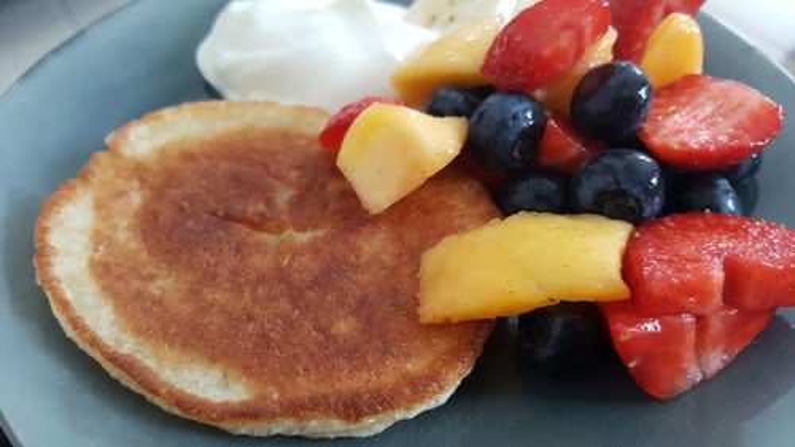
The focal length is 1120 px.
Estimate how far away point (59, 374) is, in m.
0.20
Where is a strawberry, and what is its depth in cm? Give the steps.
Location: (679, 344)
Edges: (616, 349), (763, 328)
Apparent span = sqrt((763 - 616)^2 + (349 - 328)^2) = 148 px
Real span: about 2.7 cm
Distance from the camera = focal length * real span / apparent span = 1120 * 2.7 / 148 = 20.4 cm
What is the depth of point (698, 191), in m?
0.22
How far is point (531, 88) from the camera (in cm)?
22.3
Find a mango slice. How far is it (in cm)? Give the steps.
Location: (522, 266)
Edges: (420, 287), (625, 247)
Apparent span = sqrt((625 - 420)^2 + (287 - 247)^2) = 209 px
Real span: about 3.8 cm
Distance from the camera = focal length * real span / apparent span = 1120 * 3.8 / 209 = 20.4 cm
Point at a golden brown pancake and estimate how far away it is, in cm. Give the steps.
Location: (255, 274)
Edges: (45, 204), (480, 347)
Apparent span = sqrt((480 - 45)^2 + (347 - 204)^2) = 458 px
Real span: about 8.8 cm
Distance from the camera = focal length * real span / apparent span = 1120 * 8.8 / 458 = 21.5 cm
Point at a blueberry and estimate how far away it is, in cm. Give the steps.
Location: (619, 186)
Edges: (571, 185), (663, 186)
Apparent span = sqrt((663 - 571)^2 + (186 - 185)^2) = 92 px
Real span: about 1.7 cm
Distance from the camera = focal length * real span / apparent span = 1120 * 1.7 / 92 = 20.7 cm
